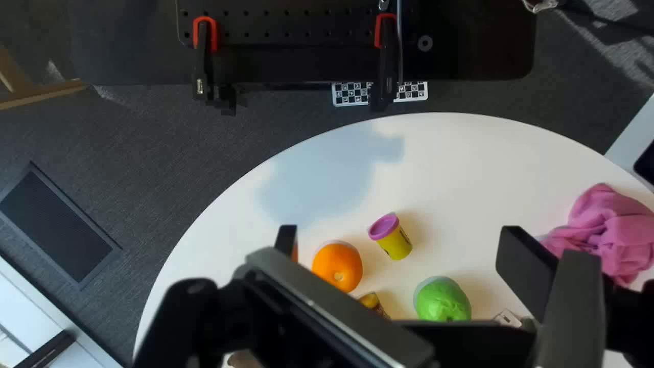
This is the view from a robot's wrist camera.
- Given the purple-lidded can at [391, 237] and the point at [127, 175], return the one farther from the camera.
- The point at [127, 175]
- which one closer to camera, the point at [550, 118] or the point at [560, 234]?
- The point at [560, 234]
- farther from camera: the orange at [337, 266] than the point at [50, 297]?
- No
- Need to know the nearer one: the table at [474, 164] or the point at [159, 161].
- The table at [474, 164]
- Work out how far the table at [474, 164] is from the orange at [337, 266].
- 0.252 m
